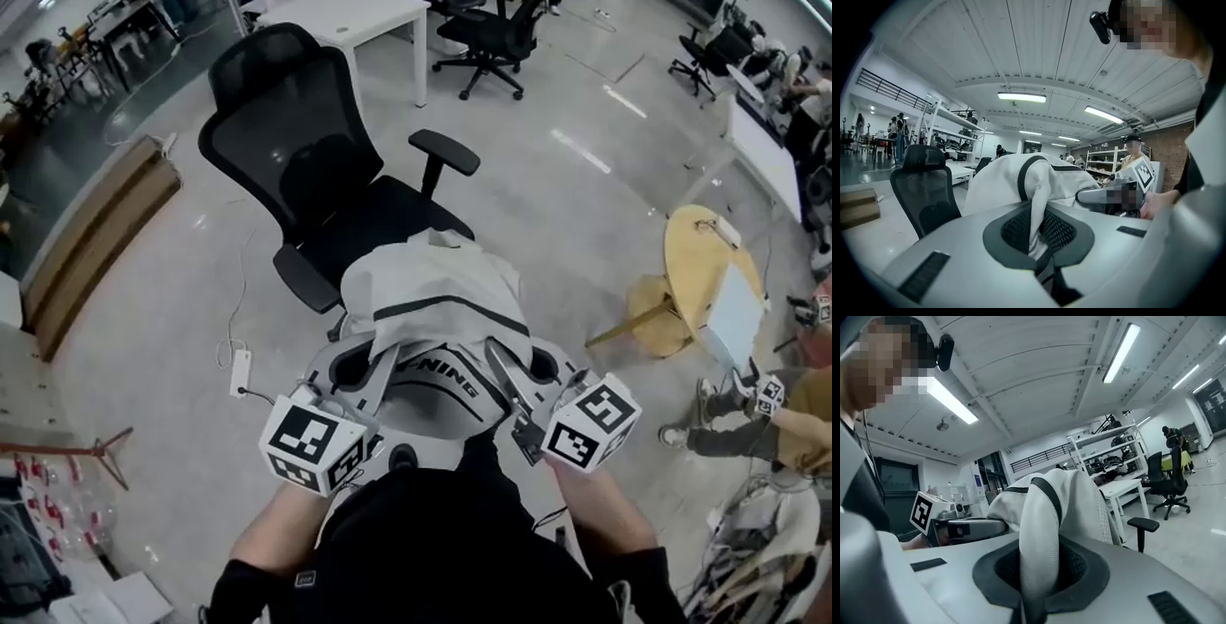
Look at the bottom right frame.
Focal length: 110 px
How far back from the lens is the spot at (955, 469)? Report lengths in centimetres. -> roughly 318.2cm
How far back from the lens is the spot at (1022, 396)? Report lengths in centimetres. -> roughly 196.9cm
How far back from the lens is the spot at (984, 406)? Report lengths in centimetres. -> roughly 168.5cm
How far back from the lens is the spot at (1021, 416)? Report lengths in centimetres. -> roughly 258.3cm
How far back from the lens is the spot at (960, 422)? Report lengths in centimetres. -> roughly 203.9cm
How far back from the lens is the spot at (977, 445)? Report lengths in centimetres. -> roughly 315.2cm
